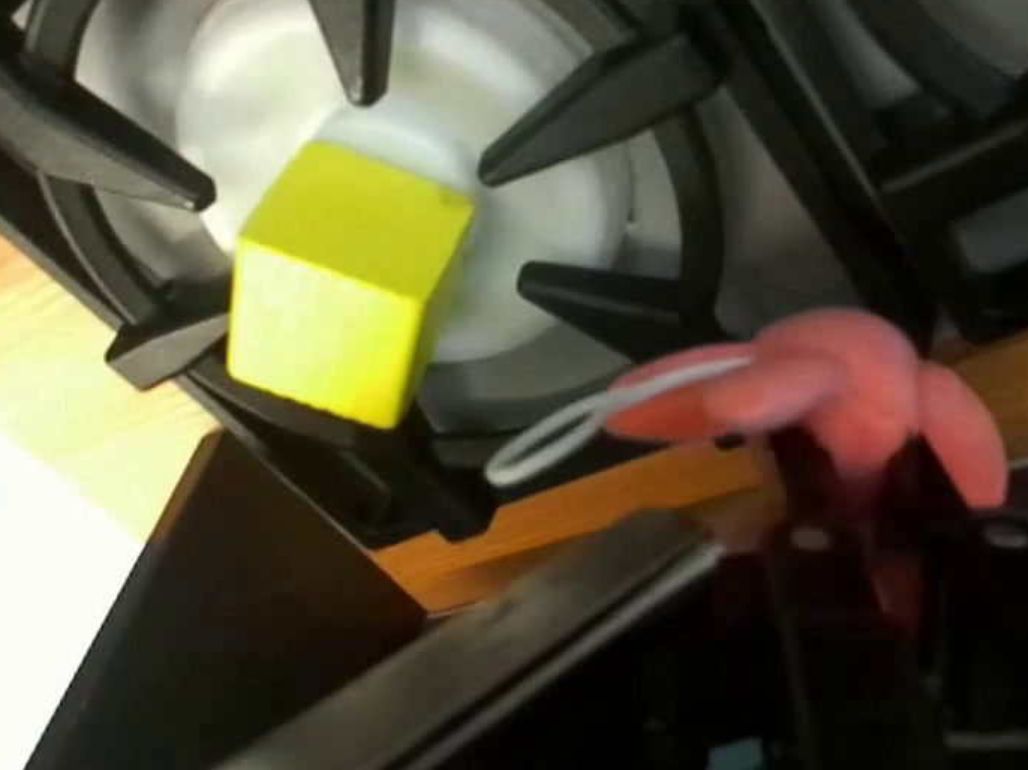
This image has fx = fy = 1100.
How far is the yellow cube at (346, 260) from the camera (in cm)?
17.0
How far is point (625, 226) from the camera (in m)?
0.177
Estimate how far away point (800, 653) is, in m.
0.100
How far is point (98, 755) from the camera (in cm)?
20.0
